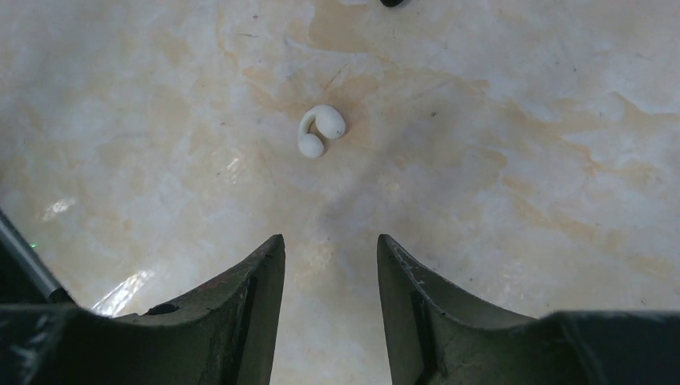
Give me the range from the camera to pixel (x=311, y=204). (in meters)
0.189
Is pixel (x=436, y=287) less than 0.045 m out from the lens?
No.
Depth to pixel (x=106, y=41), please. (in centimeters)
21.1
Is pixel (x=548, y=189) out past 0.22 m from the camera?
No.
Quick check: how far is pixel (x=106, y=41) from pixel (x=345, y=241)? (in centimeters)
19.1
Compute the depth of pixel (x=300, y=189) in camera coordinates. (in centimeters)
19.0
